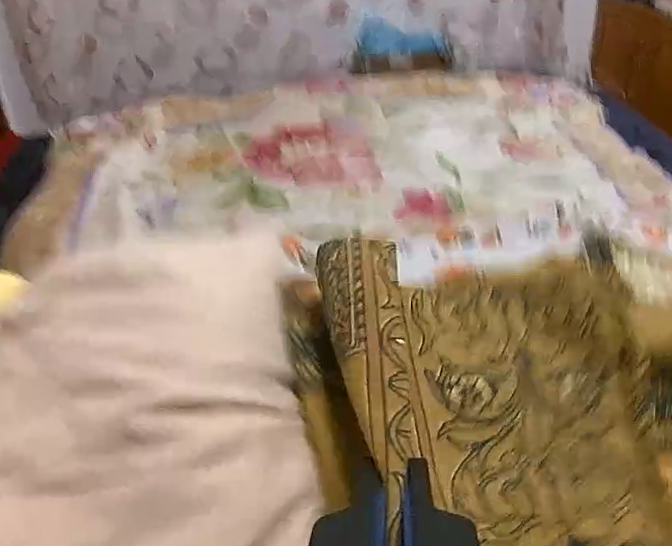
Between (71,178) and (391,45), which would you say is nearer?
(71,178)

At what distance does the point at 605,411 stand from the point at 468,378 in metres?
0.06

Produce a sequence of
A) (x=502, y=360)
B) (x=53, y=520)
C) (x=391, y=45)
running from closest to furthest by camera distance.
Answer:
1. (x=53, y=520)
2. (x=502, y=360)
3. (x=391, y=45)

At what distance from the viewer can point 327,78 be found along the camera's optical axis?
1.85 metres

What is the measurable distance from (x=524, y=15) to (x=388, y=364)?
2.05 m

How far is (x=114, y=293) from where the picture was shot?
0.573 feet

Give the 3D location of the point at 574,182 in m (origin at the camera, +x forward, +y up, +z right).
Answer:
(0.834, 0.178, 0.429)

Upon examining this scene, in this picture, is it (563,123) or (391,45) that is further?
(391,45)

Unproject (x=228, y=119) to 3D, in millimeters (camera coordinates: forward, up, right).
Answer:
(1112, 361, -253)

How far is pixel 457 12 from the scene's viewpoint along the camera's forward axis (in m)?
1.73

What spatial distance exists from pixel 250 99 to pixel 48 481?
3.895 feet

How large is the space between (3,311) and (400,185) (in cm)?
70.4

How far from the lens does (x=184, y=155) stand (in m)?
0.99

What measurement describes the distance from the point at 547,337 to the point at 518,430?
0.146ft

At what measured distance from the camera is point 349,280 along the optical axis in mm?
184

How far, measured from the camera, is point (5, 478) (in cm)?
12.8

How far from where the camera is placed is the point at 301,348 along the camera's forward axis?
0.17m

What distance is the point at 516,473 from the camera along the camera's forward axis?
0.14m

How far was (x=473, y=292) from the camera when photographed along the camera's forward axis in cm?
21.0

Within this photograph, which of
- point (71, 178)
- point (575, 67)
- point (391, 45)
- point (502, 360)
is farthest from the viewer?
point (575, 67)

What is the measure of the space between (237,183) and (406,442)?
78.9 cm

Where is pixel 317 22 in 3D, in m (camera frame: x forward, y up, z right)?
(1.713, 0.948, -0.092)

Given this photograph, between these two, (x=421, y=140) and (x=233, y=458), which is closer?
(x=233, y=458)
